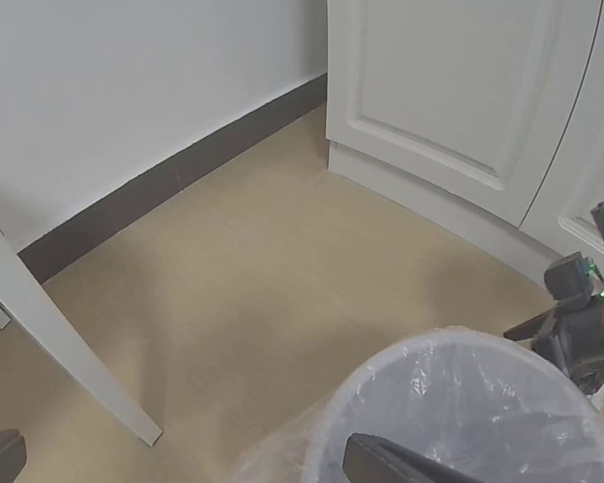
Query: Estimate the camera's range to the spot at pixel (5, 78).
A: 363 mm
B: 667 mm
Result: A
Query: Where along the depth axis is the spot at pixel (324, 458), counting from the camera?
A: 448 mm
B: 203 mm
C: 666 mm
D: 301 mm
Result: B
Query: How much distance separates the camera from the spot at pixel (286, 183)?
A: 542 mm
B: 787 mm
Result: B
Query: What's the range from the camera to the spot at pixel (275, 203)?
A: 1559 mm
B: 739 mm
Result: B
Query: Checking: how far is the spot at pixel (152, 372) from my camera right now?
A: 2072 mm
B: 1253 mm
C: 757 mm
D: 458 mm
Result: D
